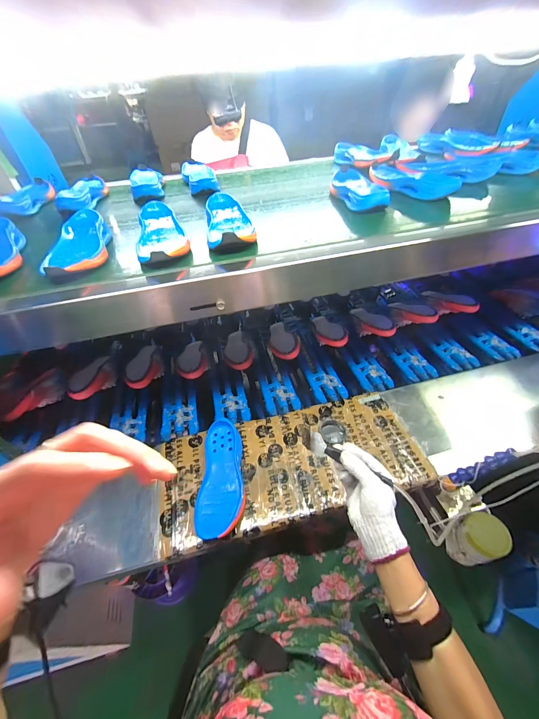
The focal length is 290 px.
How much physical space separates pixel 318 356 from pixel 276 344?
0.587ft

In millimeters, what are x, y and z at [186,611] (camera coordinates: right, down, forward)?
(-303, 916, 1039)

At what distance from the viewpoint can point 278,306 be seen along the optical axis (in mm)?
1053

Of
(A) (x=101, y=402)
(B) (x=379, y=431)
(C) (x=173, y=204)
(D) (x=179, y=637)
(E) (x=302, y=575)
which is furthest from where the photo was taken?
(D) (x=179, y=637)

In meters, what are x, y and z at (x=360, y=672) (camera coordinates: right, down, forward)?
(0.111, 0.384, 0.351)

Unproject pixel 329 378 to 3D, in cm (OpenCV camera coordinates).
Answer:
(17.5, 5.4, 83.3)

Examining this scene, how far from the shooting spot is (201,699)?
40.0 cm

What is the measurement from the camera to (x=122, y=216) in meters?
0.713

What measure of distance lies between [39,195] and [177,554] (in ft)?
3.144

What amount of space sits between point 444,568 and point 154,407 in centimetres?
119.7

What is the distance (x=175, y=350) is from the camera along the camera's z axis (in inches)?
38.16

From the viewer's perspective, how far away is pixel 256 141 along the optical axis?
3.937ft

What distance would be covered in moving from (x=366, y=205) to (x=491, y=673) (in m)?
1.455

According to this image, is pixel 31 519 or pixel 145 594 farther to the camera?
pixel 145 594

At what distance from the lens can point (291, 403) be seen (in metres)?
0.788

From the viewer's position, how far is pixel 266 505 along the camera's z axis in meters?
0.574

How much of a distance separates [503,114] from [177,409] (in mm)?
1988

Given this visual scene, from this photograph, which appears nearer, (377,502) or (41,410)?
(377,502)

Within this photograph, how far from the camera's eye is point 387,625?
38.7 cm

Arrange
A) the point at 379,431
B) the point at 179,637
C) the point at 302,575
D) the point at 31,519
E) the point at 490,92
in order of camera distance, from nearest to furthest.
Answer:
the point at 31,519, the point at 302,575, the point at 379,431, the point at 179,637, the point at 490,92

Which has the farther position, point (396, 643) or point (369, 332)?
point (369, 332)

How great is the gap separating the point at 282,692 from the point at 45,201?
109.7 centimetres

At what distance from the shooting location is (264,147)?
1218mm
